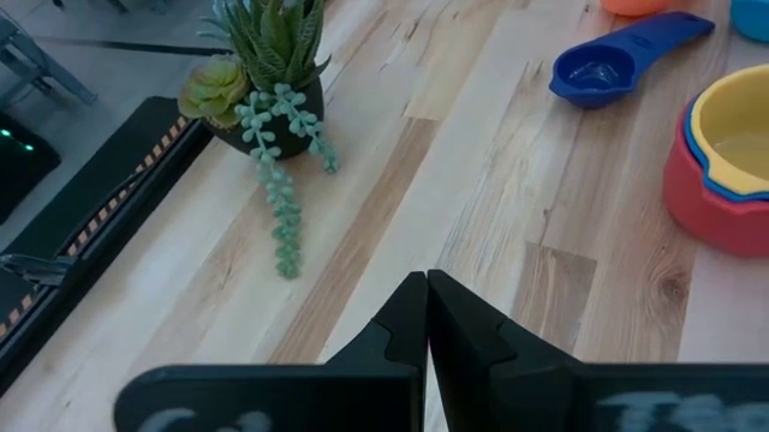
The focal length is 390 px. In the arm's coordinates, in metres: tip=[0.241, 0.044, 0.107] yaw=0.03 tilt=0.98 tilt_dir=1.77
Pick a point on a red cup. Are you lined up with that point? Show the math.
Red cup: pixel (729, 223)
Where the gripper would land, going straight down: (466, 383)
Offset right in the image ≈ 0.130 m
Offset up in the image ≈ 0.052 m
Image right, in the arm's axes = (cos(yaw), sin(yaw)) = (cos(0.03), sin(0.03)) = (1.000, 0.030)
Image up, in the arm's axes = (-sin(yaw), cos(yaw)) = (-0.030, 1.000)
Move = offset right × image right + offset up × image up = 0.130 × (1.000, 0.030) + 0.052 × (-0.030, 1.000) = (0.128, 0.056) m
Goal = tip + move = (0.241, 0.044) + (0.128, 0.056) = (0.369, 0.100) m
Length of the move = √(0.128² + 0.056²) = 0.140 m
Lined up (within 0.02 m)? 0.140 ≥ 0.02, so no
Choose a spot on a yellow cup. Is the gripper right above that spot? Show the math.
Yellow cup: pixel (729, 112)
Where the gripper would land, going straight down: (466, 383)
Offset right in the image ≈ 0.153 m
Offset up in the image ≈ 0.113 m
Image right, in the arm's axes = (cos(yaw), sin(yaw)) = (cos(0.03), sin(0.03)) = (1.000, 0.030)
Image up, in the arm's axes = (-sin(yaw), cos(yaw)) = (-0.030, 1.000)
Move = offset right × image right + offset up × image up = 0.153 × (1.000, 0.030) + 0.113 × (-0.030, 1.000) = (0.150, 0.118) m
Goal = tip + move = (0.241, 0.044) + (0.150, 0.118) = (0.391, 0.162) m
Length of the move = √(0.150² + 0.118²) = 0.191 m
Lined up (within 0.02 m)? 0.191 ≥ 0.02, so no
